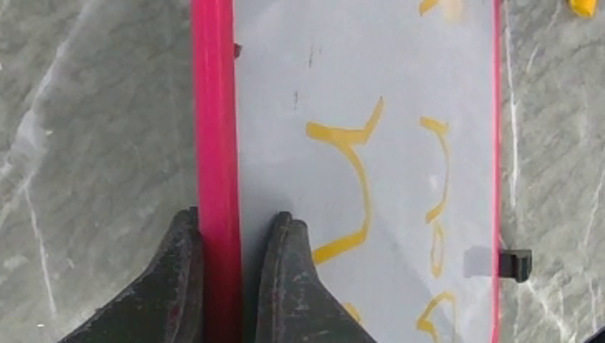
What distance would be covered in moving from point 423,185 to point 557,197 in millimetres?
215

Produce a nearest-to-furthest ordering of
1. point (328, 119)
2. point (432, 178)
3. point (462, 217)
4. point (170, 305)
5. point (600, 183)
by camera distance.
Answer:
point (170, 305), point (328, 119), point (432, 178), point (462, 217), point (600, 183)

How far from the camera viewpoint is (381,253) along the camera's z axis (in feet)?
0.668

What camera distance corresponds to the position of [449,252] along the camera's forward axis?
275mm

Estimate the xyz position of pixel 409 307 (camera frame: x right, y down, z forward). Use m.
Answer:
(0.034, 0.043, 0.231)

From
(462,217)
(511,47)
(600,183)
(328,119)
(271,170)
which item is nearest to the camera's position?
(271,170)

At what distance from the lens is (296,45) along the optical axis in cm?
14.9

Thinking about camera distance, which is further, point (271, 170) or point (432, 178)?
point (432, 178)

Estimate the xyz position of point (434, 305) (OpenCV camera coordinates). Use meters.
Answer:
(0.047, 0.047, 0.258)

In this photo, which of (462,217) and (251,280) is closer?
(251,280)

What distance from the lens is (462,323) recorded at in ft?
0.977

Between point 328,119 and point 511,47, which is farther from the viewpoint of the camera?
point 511,47

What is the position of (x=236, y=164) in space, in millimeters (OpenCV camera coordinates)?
(-12, -1, 128)

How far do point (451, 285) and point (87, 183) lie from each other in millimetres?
159

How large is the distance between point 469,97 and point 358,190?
0.425 ft

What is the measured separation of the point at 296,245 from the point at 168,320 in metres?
0.037

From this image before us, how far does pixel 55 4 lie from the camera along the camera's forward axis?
0.979ft

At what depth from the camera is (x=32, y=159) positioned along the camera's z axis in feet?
0.987

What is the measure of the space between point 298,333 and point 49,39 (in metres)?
0.250

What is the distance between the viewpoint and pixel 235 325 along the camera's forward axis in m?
0.089

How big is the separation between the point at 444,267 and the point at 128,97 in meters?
0.154

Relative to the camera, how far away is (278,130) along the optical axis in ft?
0.468

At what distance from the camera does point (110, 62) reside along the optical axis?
1.019ft
